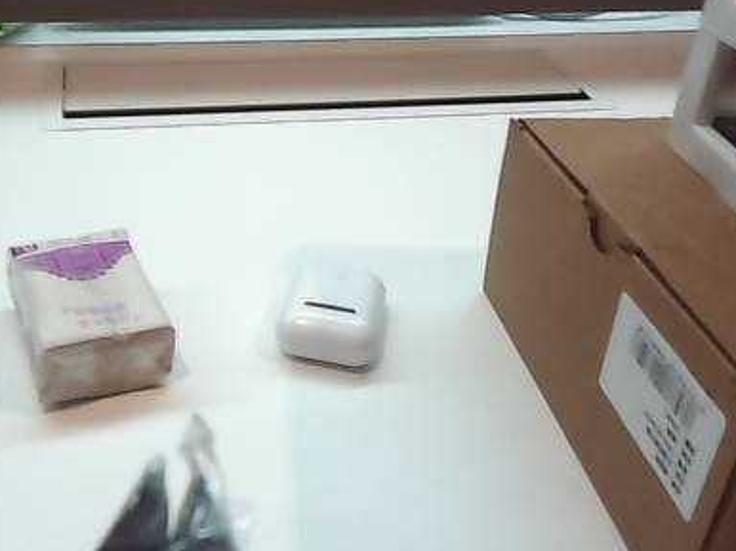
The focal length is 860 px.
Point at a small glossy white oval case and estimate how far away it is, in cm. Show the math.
Position in the image: (332, 311)
Opposite edges: (282, 308), (385, 322)
Apparent span = √((385 − 282)² + (322 − 308)²) = 104 px
Actual span ≈ 4.2 cm
Depth = focal length × actual span ÷ apparent span = 860 × 4.2 ÷ 104 = 34.7 cm
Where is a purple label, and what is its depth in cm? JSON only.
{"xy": [88, 315], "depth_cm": 33.5}
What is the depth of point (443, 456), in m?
0.315
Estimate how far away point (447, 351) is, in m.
0.366
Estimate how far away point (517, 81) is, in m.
0.639
